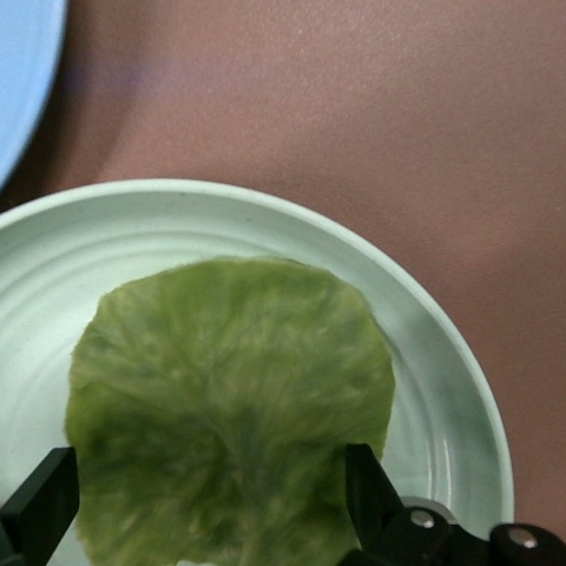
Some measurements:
How far is the lettuce located at (229,413) from the fingertips, broken down into sideways, up-down and forward-back? Use cm. -> 0.6 centimeters right, then 2.5 centimeters up, then 2.7 centimeters back
